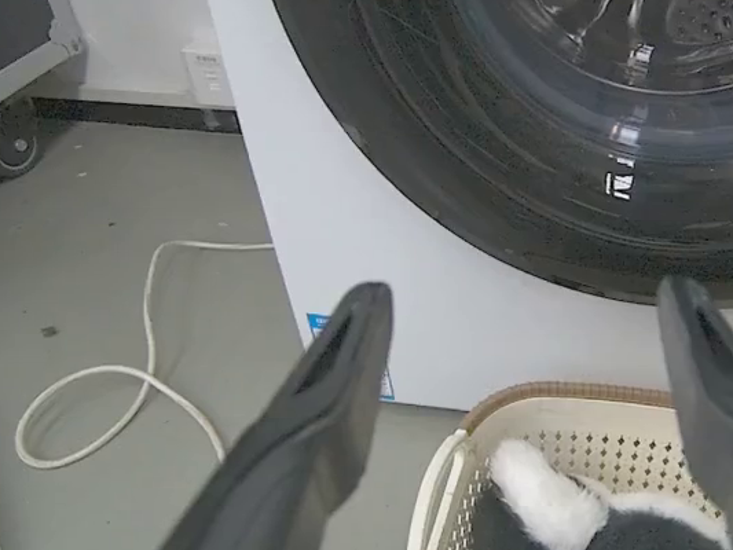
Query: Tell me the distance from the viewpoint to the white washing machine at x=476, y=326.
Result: 57.4 centimeters.
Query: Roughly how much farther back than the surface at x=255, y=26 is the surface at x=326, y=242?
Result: 11.0 centimeters.
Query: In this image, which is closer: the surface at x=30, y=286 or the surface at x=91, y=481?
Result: The surface at x=91, y=481.
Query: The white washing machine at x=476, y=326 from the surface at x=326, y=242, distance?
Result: 14.2 centimeters.
